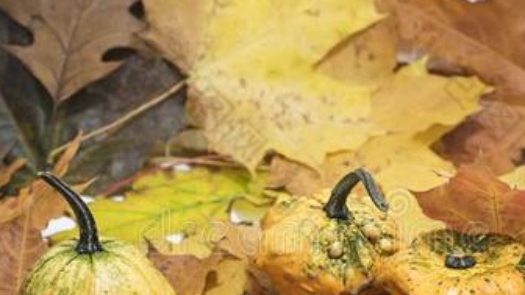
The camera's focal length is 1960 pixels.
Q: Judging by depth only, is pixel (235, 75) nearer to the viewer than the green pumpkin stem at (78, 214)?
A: no
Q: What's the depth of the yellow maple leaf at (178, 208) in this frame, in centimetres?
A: 100.2 cm
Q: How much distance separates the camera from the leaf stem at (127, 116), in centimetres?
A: 104.5 cm
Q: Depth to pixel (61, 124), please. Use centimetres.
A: 104.0 cm
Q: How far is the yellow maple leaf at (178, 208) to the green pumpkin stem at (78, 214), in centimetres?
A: 14.6 cm
